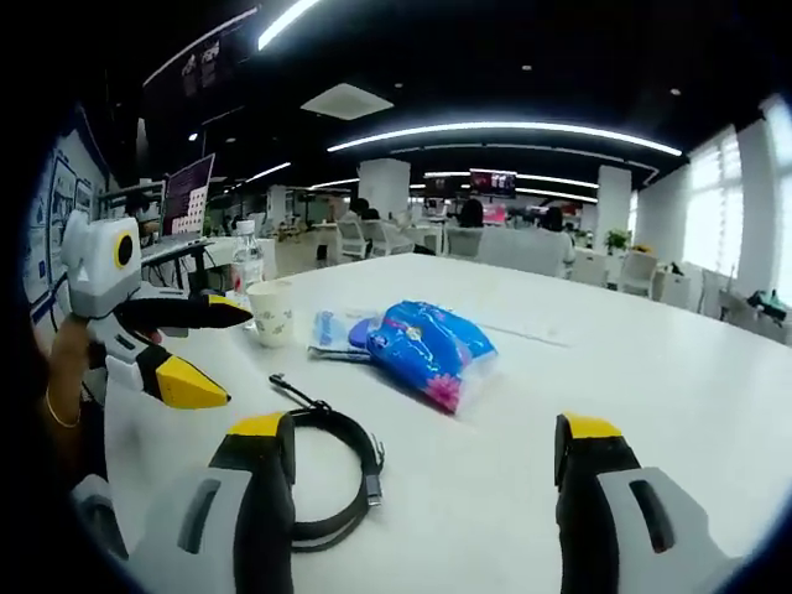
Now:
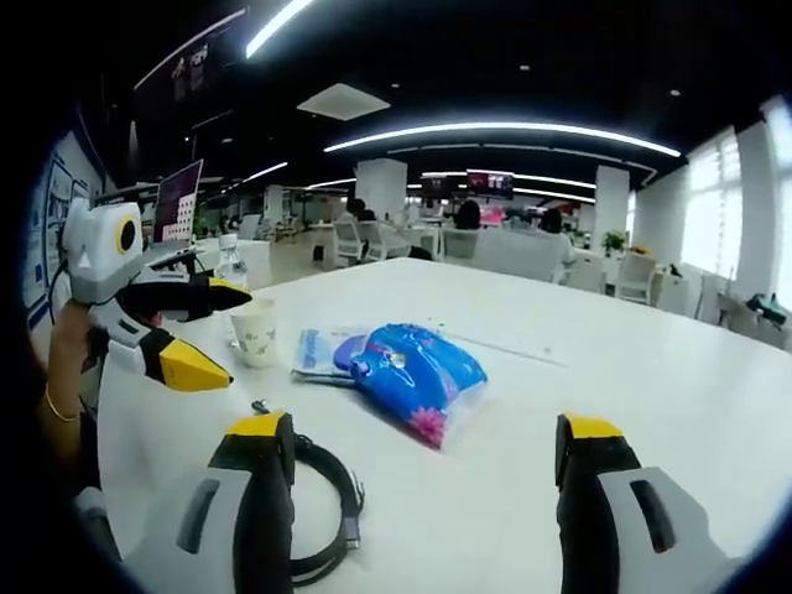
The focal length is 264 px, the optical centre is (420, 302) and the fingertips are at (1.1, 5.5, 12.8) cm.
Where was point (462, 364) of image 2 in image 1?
[474, 337]
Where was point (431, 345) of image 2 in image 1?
[445, 319]
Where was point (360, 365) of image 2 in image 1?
[377, 339]
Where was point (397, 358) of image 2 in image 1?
[413, 331]
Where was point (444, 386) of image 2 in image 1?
[459, 354]
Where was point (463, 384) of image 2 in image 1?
[476, 352]
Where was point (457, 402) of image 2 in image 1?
[470, 368]
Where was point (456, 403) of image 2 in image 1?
[470, 369]
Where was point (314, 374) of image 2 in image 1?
[331, 351]
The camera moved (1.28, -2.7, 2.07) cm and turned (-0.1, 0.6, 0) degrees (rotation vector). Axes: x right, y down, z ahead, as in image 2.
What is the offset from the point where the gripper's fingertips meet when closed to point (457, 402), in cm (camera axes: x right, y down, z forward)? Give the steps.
Same point in image 1: (470, 368)
Lens distortion: too large to triangulate
Depth ≈ 22.3 cm
Right of the camera ≈ 3.3 cm
Down from the camera ≈ 9.0 cm
Offset = (right, down, depth) - fingertips = (3.3, 9.0, 22.3) - (1.1, 5.5, 12.8) = (2.2, 3.5, 9.5) cm
If I closed now, would that point be between the fingertips? no
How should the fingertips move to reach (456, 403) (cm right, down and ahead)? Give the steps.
Same point in image 1: (470, 369)
Lens distortion: too large to triangulate
Depth ≈ 22.2 cm
Right of the camera ≈ 3.3 cm
Down from the camera ≈ 9.0 cm
Offset = (right, down, depth) - fingertips = (3.3, 9.0, 22.2) - (1.1, 5.5, 12.8) = (2.2, 3.5, 9.4) cm
If I closed now, would that point be between the fingertips? no
